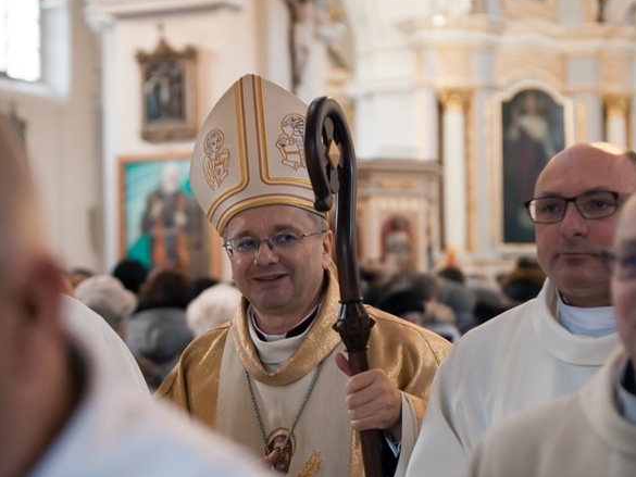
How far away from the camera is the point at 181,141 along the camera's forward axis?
1236 centimetres

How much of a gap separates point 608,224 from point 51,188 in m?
15.4

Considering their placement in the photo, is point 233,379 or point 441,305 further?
point 441,305

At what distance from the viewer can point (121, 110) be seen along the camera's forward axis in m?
12.7

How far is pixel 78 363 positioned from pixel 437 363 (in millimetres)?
2456

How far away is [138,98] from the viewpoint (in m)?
12.5

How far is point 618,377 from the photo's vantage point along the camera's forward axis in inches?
53.7

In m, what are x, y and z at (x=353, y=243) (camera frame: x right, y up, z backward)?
(0.09, -0.01, -2.87)

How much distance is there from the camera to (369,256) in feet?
61.0

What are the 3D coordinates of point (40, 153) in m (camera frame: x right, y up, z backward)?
(-4.12, 1.26, -17.27)

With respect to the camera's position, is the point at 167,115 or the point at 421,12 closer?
the point at 167,115

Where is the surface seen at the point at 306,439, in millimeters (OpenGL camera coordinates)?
(-36, -605, -3482)

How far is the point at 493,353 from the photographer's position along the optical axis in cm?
279

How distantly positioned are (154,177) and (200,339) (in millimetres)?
8836

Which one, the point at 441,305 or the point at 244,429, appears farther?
the point at 441,305

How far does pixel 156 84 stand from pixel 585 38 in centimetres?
1334

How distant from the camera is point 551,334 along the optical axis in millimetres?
2648

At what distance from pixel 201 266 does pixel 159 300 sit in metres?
7.35

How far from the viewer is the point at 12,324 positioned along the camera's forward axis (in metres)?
0.99

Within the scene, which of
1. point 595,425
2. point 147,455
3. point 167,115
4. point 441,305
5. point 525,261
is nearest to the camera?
point 147,455

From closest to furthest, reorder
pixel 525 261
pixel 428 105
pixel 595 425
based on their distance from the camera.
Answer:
pixel 595 425, pixel 525 261, pixel 428 105

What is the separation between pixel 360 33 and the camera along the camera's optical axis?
937 inches

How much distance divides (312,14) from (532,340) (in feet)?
38.4
